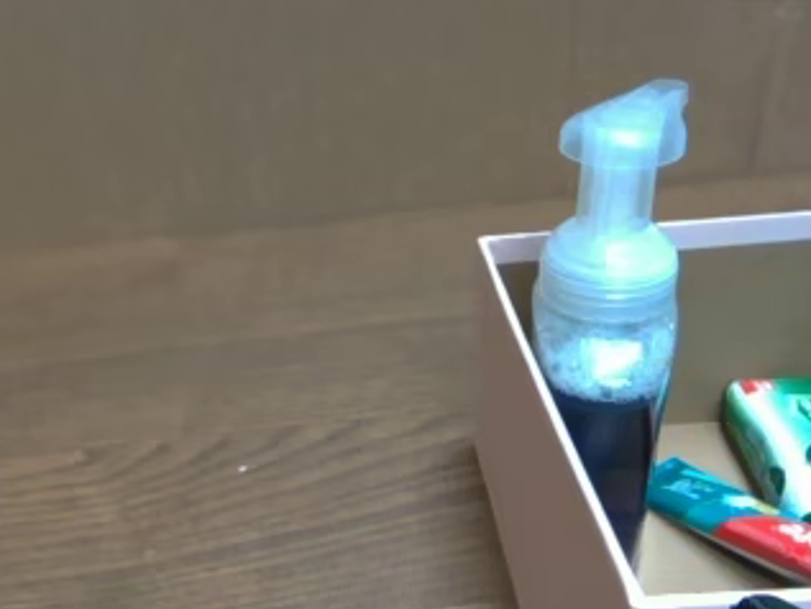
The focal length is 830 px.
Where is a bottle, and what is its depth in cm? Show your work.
Position in the image: (607, 280)
Endpoints: (532, 314), (675, 320)
Size in the image = sqrt((675 - 532)^2 + (320 - 314)^2) = 143 px
Actual size: about 4.3 cm
Distance from the camera = focal length * actual size / size in the image = 830 * 4.3 / 143 = 25.0 cm
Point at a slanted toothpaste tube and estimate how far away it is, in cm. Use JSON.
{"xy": [697, 502], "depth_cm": 31.8}
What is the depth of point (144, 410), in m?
0.427
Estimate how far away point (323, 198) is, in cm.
61.4
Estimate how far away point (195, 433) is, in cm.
40.6
